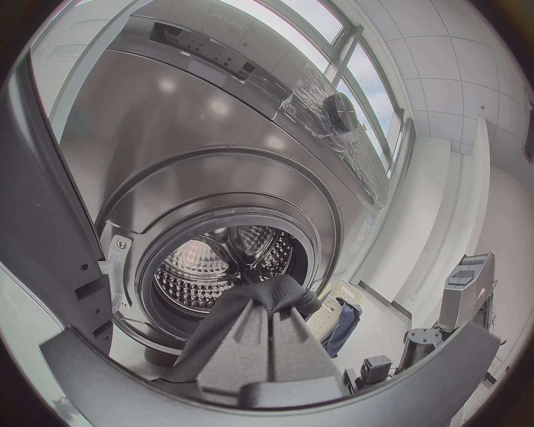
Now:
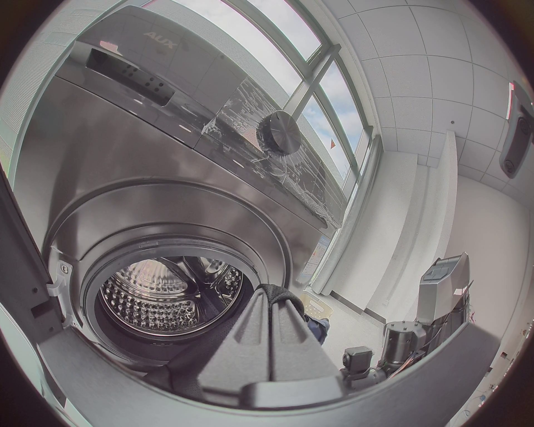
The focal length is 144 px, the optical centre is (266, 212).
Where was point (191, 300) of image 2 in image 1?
[231, 281]
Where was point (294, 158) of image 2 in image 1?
[351, 136]
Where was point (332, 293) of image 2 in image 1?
[360, 283]
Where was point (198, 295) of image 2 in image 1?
[238, 276]
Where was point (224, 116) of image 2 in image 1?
[298, 93]
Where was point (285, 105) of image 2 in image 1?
hidden
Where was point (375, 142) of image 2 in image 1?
[407, 126]
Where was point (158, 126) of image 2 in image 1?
[240, 98]
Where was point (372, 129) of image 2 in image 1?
[403, 112]
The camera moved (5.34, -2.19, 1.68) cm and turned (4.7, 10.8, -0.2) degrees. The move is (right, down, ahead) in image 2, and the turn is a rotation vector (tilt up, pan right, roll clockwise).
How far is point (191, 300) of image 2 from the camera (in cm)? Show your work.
In image 1: (231, 281)
Lens distortion: too large to triangulate
Depth ≈ 46.7 cm
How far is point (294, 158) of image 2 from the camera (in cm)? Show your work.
In image 1: (351, 136)
Lens distortion: too large to triangulate
Depth ≈ 20.5 cm
